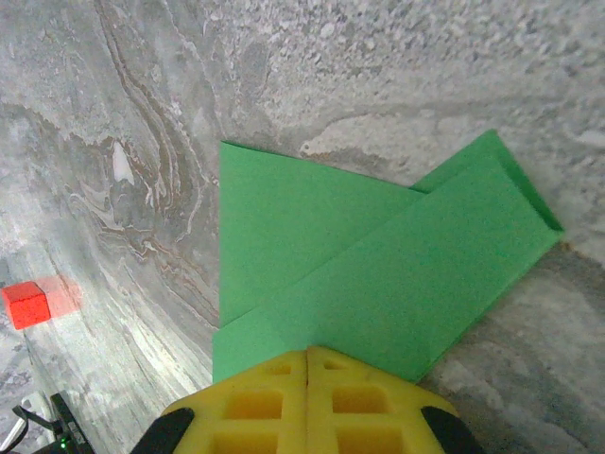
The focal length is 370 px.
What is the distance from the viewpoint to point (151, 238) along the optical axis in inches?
5.99

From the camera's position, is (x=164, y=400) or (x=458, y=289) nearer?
(x=458, y=289)

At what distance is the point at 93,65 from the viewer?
0.157 m

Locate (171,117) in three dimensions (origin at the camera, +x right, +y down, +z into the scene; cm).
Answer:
(-4.3, -3.6, 12.0)

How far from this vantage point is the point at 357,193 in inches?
2.91

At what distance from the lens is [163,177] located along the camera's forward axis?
133 mm

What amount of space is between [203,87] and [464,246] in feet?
0.267

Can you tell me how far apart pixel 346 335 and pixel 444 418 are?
0.028 m

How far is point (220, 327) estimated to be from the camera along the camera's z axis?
125 millimetres

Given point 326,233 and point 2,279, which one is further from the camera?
point 2,279

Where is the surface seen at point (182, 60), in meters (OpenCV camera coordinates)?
(-0.036, -0.049, 0.108)

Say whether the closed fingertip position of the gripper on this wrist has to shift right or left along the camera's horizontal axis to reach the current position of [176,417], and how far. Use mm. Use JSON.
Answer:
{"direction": "left", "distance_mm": 22}

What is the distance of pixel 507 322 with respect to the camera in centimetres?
5.9

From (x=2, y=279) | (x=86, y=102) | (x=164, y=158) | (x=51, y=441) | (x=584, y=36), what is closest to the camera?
(x=584, y=36)

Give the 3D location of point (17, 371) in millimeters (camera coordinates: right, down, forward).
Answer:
(-491, 246, 627)

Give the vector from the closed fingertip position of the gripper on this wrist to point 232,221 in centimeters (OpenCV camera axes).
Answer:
(-2.2, -3.7, 1.4)

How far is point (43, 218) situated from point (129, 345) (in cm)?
16.6

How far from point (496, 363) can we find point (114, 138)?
160mm

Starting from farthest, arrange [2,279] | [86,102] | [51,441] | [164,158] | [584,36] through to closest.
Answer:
[2,279], [51,441], [86,102], [164,158], [584,36]

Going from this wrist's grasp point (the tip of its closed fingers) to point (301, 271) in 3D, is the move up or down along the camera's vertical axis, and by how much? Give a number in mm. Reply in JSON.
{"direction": "up", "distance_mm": 24}

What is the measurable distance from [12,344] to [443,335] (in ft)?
2.543

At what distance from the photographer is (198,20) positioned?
0.324 feet

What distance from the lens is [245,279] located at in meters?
0.109

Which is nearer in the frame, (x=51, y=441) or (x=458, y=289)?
(x=458, y=289)

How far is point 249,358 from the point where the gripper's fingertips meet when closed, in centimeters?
2.9

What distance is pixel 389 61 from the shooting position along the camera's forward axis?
0.063 m

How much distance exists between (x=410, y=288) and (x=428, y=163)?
2.4cm
